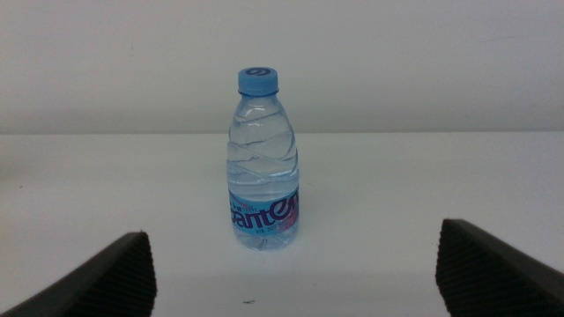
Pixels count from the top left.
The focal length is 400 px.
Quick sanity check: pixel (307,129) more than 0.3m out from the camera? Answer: Yes
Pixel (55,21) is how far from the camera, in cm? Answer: 55.5cm
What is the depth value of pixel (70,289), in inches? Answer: 3.6in
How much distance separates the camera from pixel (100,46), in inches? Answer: 22.5in
